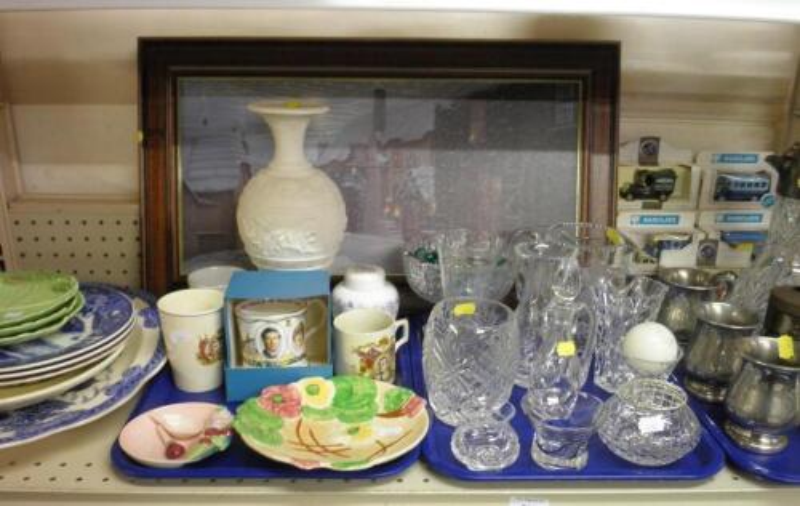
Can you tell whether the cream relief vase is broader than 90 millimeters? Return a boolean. True
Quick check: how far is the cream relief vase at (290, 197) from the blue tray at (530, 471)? 393 millimeters
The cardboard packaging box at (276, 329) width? 122 millimeters
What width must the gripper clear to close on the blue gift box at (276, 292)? 114 millimeters
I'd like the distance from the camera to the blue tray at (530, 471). 997 millimeters
